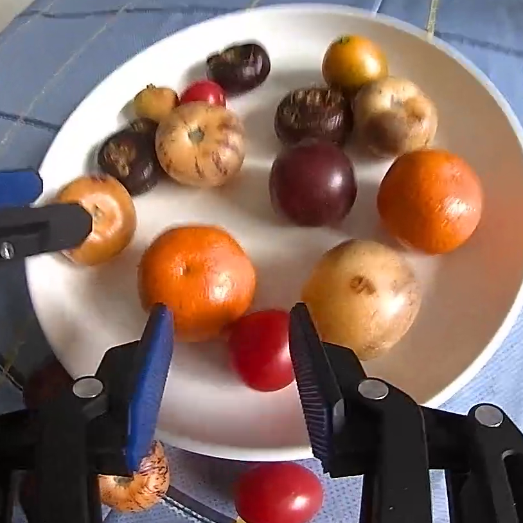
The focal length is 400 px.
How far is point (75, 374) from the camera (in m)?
0.143
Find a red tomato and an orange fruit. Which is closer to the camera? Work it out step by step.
Red tomato: at (277, 496), depth ~ 11.3 cm
Orange fruit: at (195, 270), depth ~ 14.2 cm
Compare the depths: 11.3 < 14.2
Closer to the camera: red tomato
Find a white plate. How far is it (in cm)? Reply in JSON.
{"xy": [473, 288], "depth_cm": 13.8}
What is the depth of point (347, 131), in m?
0.194
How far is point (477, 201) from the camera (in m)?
0.139
